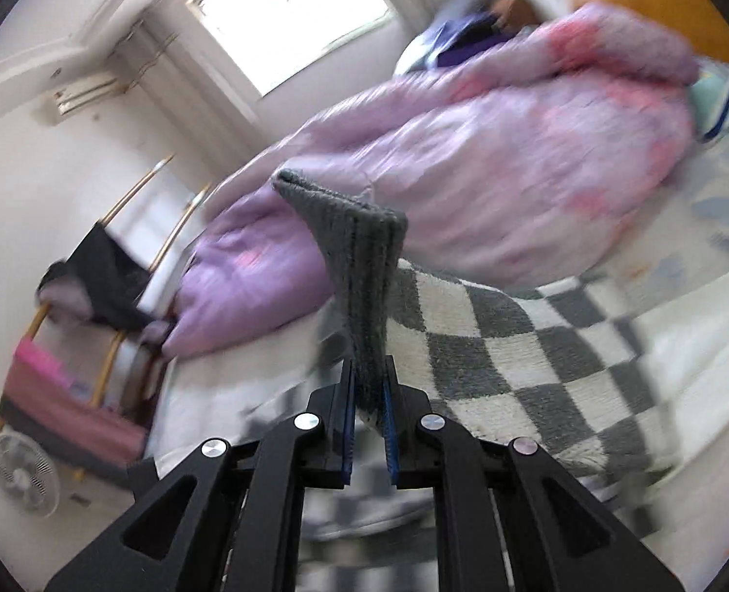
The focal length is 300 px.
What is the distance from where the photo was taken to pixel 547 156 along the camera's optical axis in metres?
0.400

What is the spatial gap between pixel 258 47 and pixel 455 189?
9.434 feet

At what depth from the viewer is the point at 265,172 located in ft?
3.381

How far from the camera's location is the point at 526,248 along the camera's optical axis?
416 mm

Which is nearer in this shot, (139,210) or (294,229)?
(294,229)

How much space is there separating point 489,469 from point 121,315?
5.953 ft

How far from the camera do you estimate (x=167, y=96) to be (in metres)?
1.951

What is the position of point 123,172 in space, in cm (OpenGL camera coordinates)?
(-202.5, 102.3, -173.1)

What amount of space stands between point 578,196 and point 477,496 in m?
0.492

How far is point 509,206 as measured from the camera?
1.430 ft

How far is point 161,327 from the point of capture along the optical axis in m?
1.401

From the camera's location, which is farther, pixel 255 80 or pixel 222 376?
pixel 255 80

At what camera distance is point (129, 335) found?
1.312m

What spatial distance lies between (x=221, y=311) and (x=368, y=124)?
0.715 meters

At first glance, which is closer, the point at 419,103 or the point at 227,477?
the point at 227,477

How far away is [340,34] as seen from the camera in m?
1.962

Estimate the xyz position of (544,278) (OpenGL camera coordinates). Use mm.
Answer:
(284, 26, -409)

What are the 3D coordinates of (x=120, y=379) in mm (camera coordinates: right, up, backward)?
(-1404, -488, -1241)

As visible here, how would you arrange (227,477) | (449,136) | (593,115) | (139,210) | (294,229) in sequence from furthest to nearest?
(139,210) > (294,229) > (449,136) > (593,115) > (227,477)

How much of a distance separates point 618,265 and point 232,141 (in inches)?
122.75

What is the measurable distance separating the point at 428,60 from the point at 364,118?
1.206m

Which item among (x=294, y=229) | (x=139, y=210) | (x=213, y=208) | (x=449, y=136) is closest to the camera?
(x=449, y=136)

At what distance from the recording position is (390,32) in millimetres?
1922
